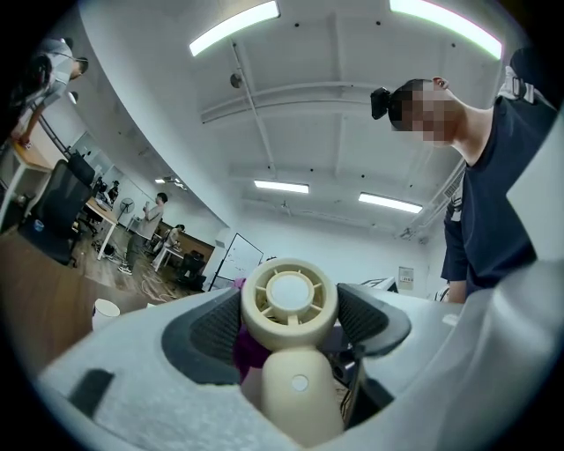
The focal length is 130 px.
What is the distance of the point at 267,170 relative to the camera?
3.164 meters

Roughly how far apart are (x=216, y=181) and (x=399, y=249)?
16.885 feet

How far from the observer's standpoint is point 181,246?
3.826 metres

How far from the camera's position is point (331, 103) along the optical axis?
4.920ft

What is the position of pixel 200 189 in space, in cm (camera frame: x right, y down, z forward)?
(-200.5, -76.4, 274.6)

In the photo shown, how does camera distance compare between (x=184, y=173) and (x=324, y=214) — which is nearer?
(x=184, y=173)

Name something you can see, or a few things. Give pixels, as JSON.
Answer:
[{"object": "cloth", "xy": [247, 348]}]

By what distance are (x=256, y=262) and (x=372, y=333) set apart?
3.428 metres

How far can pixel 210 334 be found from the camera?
6.1 cm

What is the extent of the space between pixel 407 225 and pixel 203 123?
5.507 metres

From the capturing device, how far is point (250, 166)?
10.436 ft

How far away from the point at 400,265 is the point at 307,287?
4.034 metres

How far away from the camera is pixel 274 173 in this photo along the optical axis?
291.3cm

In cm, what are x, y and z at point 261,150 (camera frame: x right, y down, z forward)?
(-55.5, -159.8, 269.8)

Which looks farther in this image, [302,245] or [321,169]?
[302,245]

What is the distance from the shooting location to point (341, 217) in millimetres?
3301

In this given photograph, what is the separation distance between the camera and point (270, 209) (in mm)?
4182
